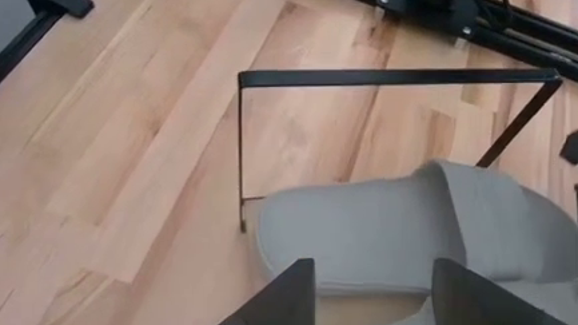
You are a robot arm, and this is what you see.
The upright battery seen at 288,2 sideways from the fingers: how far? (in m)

No upright battery visible

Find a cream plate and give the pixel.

Not in this picture

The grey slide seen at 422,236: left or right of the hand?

right

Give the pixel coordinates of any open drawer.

Not in the image

